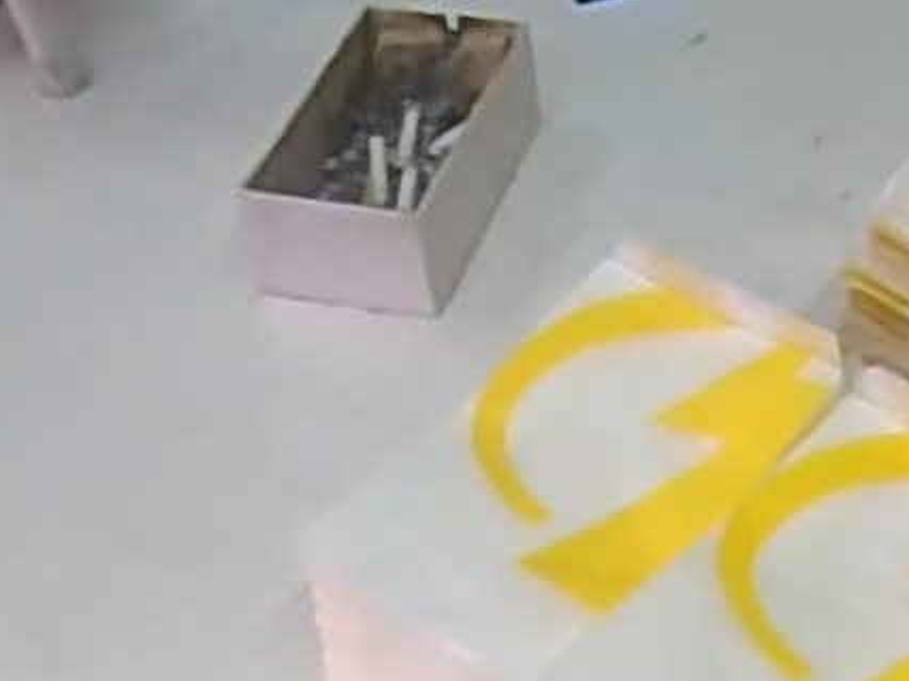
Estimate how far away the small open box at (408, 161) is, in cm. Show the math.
Edges: (390, 7), (390, 315)
True span ≈ 14.9 cm
Span in the image = 315 - 7 = 308 px
Focal length ≈ 1670 px
Distance = focal length * true span / span in the image = 1670 * 14.9 / 308 = 80.8 cm
